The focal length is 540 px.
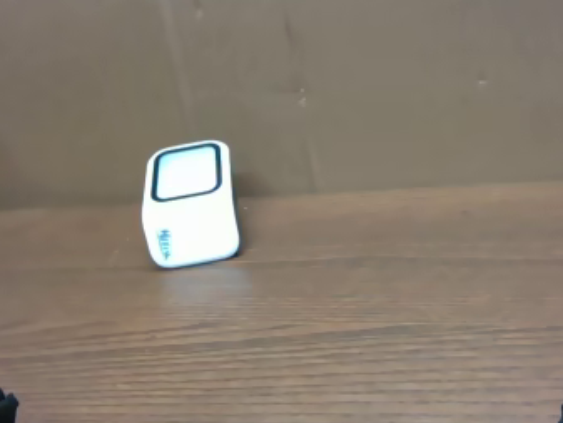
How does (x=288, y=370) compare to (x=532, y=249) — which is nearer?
(x=288, y=370)

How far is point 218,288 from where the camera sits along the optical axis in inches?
19.46

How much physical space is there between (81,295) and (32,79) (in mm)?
324

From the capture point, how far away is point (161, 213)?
523 millimetres

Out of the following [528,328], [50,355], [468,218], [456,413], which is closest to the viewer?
[456,413]

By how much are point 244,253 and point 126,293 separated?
4.70 inches

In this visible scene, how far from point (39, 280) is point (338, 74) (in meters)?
0.384

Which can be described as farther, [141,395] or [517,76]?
[517,76]

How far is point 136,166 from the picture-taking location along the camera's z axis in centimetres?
70.9

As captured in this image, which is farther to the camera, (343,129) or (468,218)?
(343,129)

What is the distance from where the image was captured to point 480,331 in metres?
0.377

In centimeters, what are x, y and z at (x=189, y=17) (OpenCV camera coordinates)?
(-10.1, -21.4, 60.5)

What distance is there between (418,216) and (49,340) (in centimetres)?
36.4

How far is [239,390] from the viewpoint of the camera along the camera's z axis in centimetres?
36.8

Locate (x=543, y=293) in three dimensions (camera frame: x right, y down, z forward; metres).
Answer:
(0.200, 0.062, 0.403)

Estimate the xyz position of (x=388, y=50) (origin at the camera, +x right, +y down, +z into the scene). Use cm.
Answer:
(11.2, -16.7, 56.3)

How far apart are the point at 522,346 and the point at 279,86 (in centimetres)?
38.1

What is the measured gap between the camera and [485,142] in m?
0.576

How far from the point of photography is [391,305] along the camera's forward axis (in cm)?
42.4

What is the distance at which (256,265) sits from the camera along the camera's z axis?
1.708 feet

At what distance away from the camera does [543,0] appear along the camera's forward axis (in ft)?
1.657

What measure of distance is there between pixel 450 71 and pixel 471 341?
303 mm

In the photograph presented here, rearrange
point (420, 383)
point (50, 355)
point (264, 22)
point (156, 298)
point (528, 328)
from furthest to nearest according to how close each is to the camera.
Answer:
point (264, 22), point (156, 298), point (50, 355), point (528, 328), point (420, 383)
